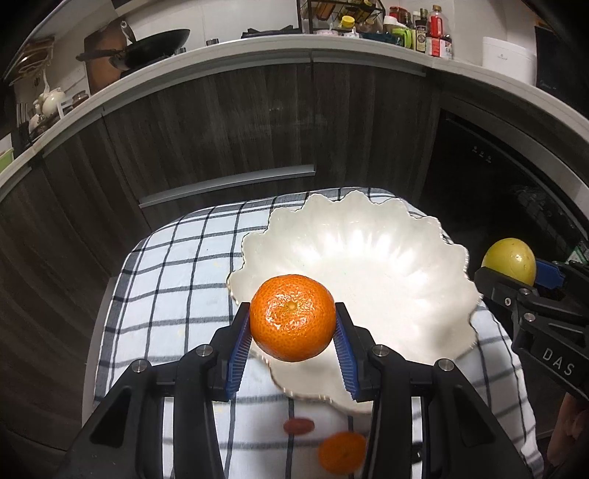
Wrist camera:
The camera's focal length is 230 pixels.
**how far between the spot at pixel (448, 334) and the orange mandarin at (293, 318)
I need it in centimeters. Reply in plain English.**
Somewhere around 20.4 cm.

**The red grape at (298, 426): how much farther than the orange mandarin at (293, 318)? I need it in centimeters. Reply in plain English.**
The red grape at (298, 426) is farther by 7.4 cm.

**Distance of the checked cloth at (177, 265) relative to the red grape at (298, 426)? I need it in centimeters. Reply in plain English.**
Roughly 28.8 cm in a straight line.

